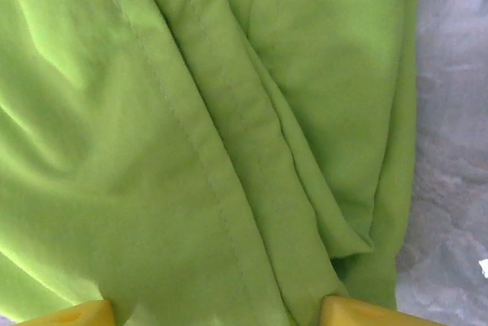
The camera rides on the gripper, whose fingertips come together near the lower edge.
Q: What's the horizontal offset of the green cloth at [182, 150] from the tool tip in this view (inches)? Answer in JSON. Count left as positive.
A: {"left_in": 0.4}
Q: How far forward is the green cloth, measured from the fingertips along where the gripper points (inches)? Answer in JSON.
A: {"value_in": 0.6}
Q: Please report the up or down distance, in the wrist camera image, between the gripper's pointing line and the green cloth. Use inches. Answer in JSON. Positive means up.
A: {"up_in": 1.7}
